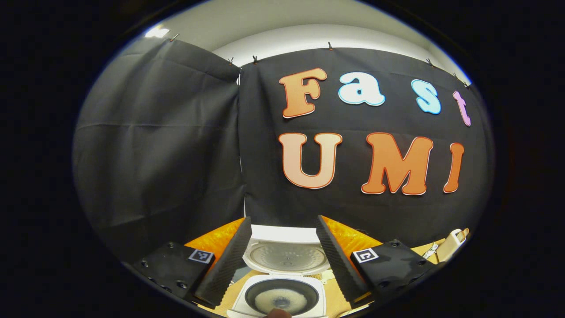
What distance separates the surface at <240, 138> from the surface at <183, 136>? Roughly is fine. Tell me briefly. They're about 39 cm apart.
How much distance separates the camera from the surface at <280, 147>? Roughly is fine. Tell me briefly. That's 75 cm.
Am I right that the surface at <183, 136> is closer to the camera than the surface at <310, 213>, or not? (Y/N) Y
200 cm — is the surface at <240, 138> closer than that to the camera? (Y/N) Y
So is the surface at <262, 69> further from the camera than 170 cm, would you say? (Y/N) N
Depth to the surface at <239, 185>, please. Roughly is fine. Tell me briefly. Approximately 85 cm.
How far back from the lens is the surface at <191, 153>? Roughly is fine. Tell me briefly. Approximately 55 cm.
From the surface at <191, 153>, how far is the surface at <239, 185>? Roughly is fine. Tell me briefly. Around 40 cm.
